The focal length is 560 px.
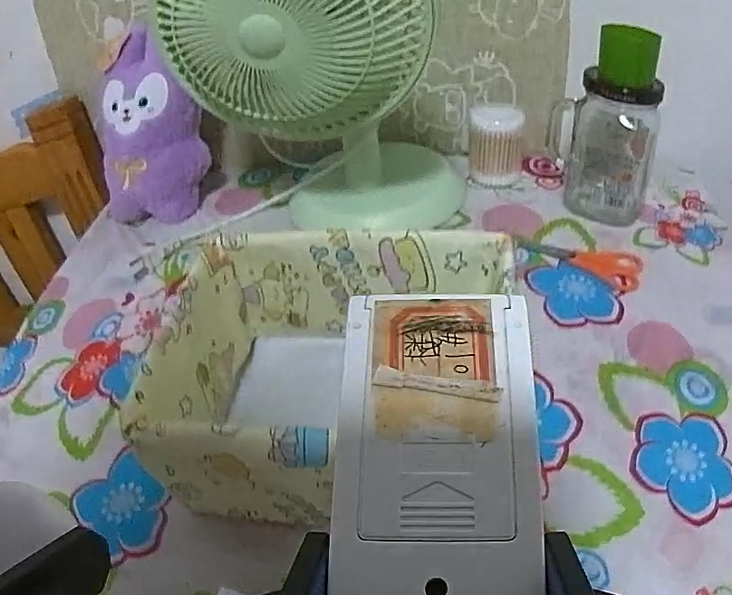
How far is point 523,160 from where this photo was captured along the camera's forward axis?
600 millimetres

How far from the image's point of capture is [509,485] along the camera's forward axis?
0.342ft

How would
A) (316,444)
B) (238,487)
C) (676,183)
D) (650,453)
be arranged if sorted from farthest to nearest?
1. (676,183)
2. (650,453)
3. (238,487)
4. (316,444)

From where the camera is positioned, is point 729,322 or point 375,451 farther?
point 729,322

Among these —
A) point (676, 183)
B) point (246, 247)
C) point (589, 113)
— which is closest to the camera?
point (246, 247)

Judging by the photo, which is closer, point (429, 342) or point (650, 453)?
point (429, 342)

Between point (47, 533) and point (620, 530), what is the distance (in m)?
0.287

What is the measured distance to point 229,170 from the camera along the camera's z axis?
2.164ft

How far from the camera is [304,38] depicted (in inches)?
13.54

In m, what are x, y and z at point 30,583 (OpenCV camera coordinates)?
(-0.077, 0.057, 0.095)

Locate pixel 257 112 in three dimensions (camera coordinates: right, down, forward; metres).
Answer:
(-0.084, -0.142, 0.405)

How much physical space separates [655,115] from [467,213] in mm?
198

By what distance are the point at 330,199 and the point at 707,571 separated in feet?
1.448

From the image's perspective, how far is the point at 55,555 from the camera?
0.103 m

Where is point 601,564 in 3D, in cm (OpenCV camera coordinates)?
(12.9, 14.4, 26.0)

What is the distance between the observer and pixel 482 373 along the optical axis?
0.392 feet

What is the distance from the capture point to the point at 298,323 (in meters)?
0.396

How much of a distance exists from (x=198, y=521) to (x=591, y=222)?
0.422 m

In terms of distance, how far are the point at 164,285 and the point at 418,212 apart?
245mm

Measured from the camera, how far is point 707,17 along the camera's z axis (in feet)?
1.511

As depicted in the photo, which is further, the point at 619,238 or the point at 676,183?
the point at 676,183

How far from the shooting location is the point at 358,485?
0.109 metres

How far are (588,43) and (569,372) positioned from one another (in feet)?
1.221
